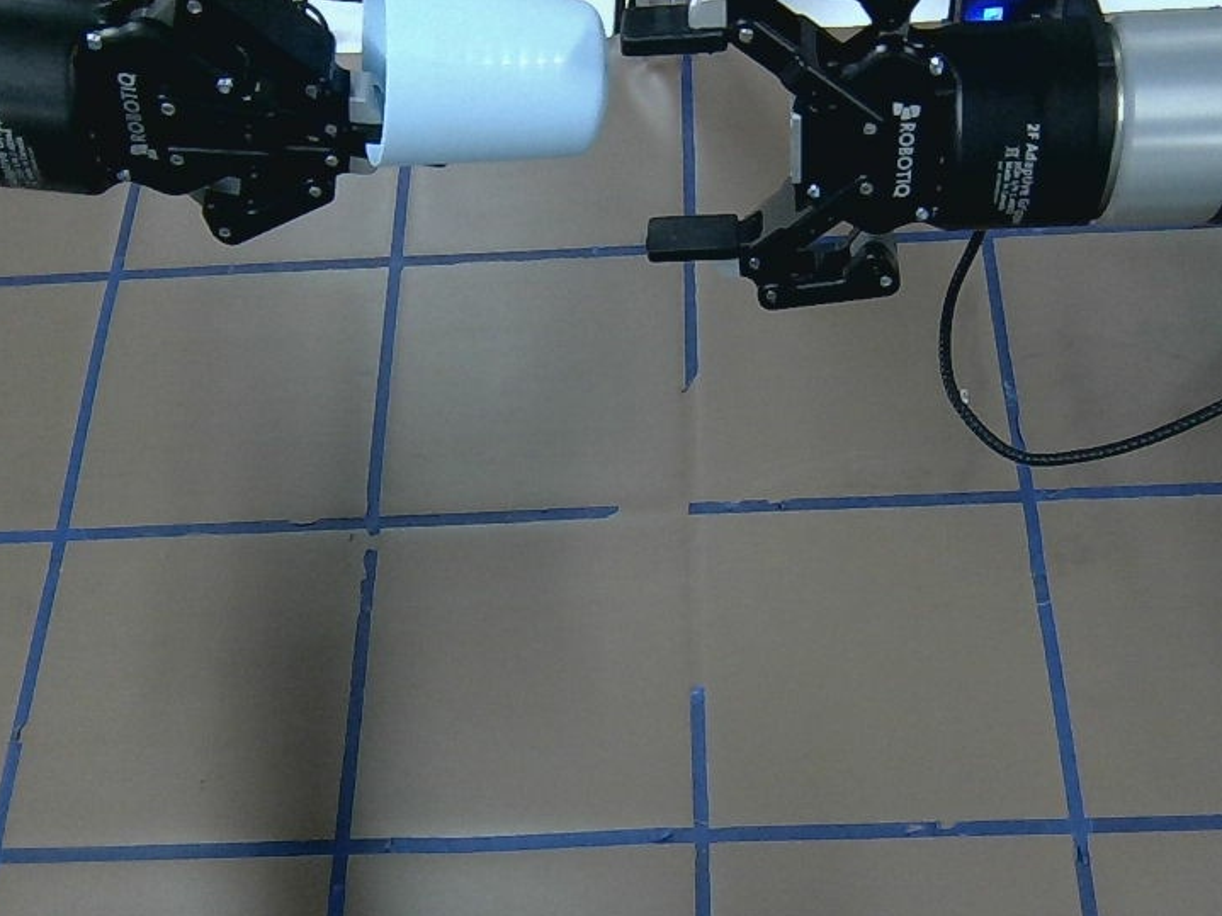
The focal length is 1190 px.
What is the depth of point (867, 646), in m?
0.832
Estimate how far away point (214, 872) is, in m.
0.790
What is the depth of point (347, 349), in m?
0.957
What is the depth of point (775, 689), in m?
0.826
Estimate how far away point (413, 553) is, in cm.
88.1
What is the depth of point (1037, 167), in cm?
42.0
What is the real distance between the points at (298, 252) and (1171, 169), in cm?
76.7
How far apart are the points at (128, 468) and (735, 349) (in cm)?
48.3
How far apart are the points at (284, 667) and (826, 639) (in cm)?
38.8
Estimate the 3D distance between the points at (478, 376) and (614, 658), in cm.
26.2
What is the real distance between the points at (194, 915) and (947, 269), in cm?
73.3
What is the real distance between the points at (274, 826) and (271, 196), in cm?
47.2
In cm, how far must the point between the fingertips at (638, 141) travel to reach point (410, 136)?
8.8
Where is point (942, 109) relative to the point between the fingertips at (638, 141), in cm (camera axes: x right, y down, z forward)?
10.8, 0.3, -4.4
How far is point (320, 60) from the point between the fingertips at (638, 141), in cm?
12.1
